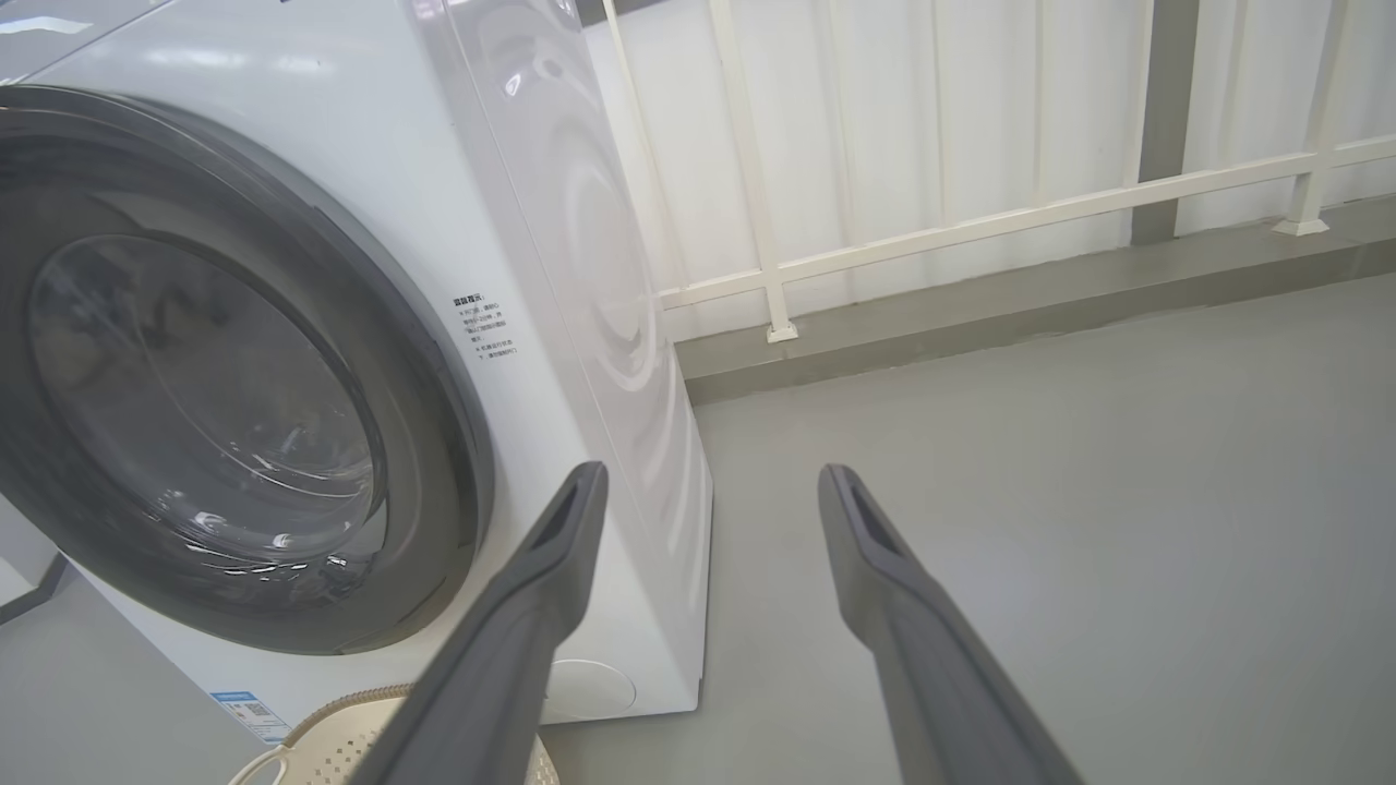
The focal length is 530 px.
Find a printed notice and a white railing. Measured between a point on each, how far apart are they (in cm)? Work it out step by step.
Printed notice: at (477, 309), depth ~ 36.9 cm
White railing: at (831, 263), depth ~ 125.5 cm
Gap across the image ~ 57.0 cm
Depth gap = 125.5 - 36.9 = 88.6 cm
Distance = sqrt(gap across the image**2 + depth gap**2) = sqrt(57.0**2 + 88.6**2) = 105.4 cm
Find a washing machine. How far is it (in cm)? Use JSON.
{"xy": [332, 336], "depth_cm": 36.5}
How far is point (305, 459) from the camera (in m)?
0.469
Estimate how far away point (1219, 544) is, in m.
0.607
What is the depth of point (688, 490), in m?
0.743
